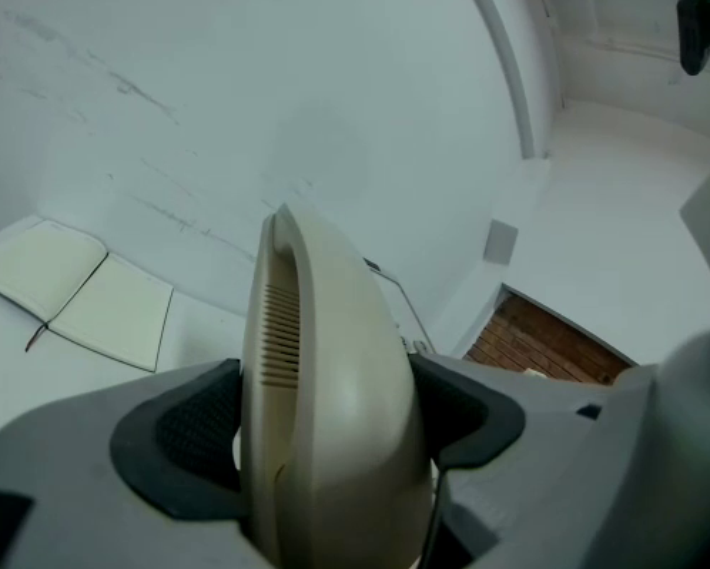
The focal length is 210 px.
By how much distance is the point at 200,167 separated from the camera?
0.286m

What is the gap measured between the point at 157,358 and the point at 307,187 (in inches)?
16.39

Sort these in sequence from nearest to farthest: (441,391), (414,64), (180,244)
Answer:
(441,391) → (180,244) → (414,64)

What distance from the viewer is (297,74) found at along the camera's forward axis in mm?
289

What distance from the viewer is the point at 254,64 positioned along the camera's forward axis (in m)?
0.239

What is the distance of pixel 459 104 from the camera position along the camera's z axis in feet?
1.824

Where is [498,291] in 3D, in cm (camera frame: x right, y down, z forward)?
(81.7, 5.7, 114.8)

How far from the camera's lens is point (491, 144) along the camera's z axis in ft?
2.496

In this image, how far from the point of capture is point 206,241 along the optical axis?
0.356m

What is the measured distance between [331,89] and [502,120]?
0.911 metres

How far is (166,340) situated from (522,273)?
146.2 centimetres

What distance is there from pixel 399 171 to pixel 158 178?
1.867ft

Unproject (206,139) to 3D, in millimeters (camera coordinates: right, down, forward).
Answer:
(-255, -250, 267)

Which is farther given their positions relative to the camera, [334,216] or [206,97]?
[334,216]

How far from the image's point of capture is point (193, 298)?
0.384 m

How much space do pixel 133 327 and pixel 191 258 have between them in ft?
0.602

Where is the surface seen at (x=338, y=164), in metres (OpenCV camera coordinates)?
(-0.032, -0.270, 0.438)

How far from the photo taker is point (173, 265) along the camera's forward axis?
0.337 metres

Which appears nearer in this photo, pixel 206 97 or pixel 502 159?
pixel 206 97

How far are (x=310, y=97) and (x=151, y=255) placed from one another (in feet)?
1.473

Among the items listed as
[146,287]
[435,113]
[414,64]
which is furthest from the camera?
[435,113]

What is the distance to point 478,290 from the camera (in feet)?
3.727
